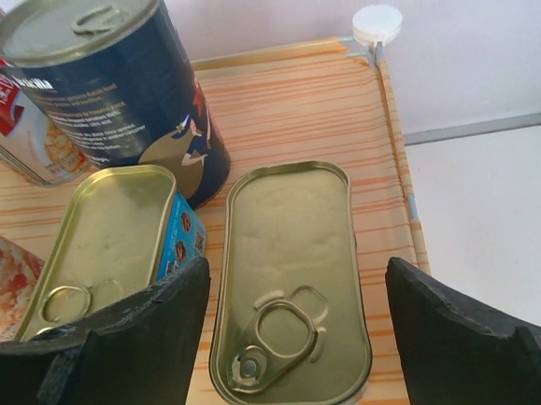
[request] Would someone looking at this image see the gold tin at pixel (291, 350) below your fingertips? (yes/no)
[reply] Yes.
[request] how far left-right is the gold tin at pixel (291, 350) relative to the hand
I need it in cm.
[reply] 0.2 centimeters left.
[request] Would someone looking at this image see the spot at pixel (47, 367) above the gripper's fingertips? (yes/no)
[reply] No.
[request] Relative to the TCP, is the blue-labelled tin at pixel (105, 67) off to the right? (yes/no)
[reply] No.
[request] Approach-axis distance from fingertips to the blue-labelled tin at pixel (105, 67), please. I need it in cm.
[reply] About 6.2 centimeters.
